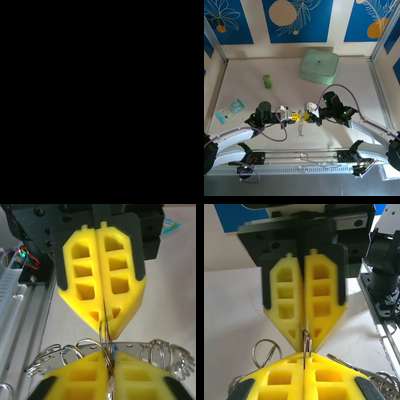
What distance is there between pixel (47, 277) and pixel (109, 298) (cm)?
30.6
21cm — is pixel (67, 289) closer than that to the camera?
Yes.
Work out how far pixel (47, 277) is from the camera's viewpoint. I need it in cm.
36.5
which is nearer, pixel (50, 310) or pixel (109, 298)
pixel (109, 298)
Tell me the distance between the camera and pixel (110, 276). I need it in cm.
8.9
What depth would a depth sensor at the camera report for pixel (45, 358) (cm)?
12.5
